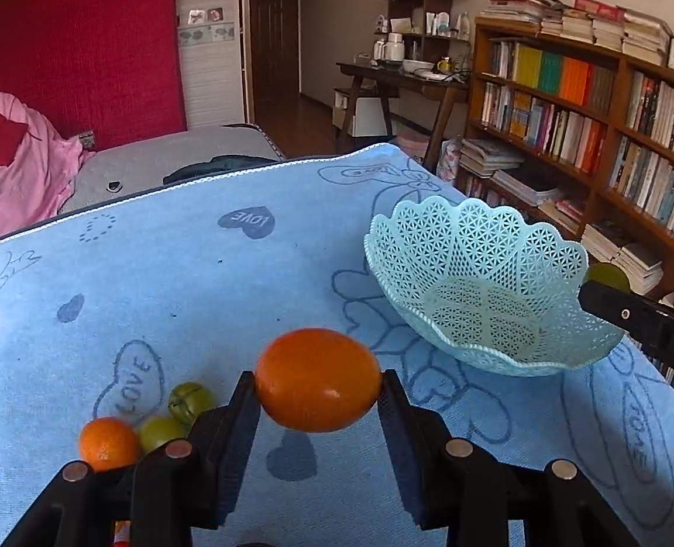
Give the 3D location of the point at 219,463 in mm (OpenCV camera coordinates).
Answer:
(-26, 42, 69)

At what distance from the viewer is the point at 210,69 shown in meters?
2.69

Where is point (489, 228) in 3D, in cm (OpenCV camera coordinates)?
(15.4, -4.6, 33.9)

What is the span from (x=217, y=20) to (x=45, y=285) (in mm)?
3248

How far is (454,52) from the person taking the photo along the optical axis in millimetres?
1866

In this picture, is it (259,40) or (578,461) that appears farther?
(259,40)

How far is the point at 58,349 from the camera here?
234 millimetres

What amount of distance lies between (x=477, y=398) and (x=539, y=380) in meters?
0.06

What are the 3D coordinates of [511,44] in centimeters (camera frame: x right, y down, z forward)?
(83.3, -108.5, 129.8)

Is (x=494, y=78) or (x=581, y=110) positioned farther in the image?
(x=494, y=78)

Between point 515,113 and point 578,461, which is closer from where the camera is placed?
point 578,461

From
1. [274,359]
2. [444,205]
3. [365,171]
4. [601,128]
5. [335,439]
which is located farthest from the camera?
[601,128]

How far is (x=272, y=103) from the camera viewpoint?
4.53m

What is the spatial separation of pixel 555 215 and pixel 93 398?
5.228 feet

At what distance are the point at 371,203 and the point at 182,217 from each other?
0.23 metres

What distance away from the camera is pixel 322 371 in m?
0.10

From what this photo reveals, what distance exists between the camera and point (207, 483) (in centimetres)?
6.4

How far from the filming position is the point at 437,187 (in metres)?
0.48

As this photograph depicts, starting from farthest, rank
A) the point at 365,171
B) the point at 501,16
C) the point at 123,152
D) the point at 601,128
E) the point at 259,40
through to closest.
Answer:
the point at 259,40, the point at 123,152, the point at 501,16, the point at 601,128, the point at 365,171

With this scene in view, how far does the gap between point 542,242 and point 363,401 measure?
0.970ft

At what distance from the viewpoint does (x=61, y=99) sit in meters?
1.97

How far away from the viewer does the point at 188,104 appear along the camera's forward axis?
8.987 feet

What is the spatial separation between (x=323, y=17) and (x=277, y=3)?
1.19m
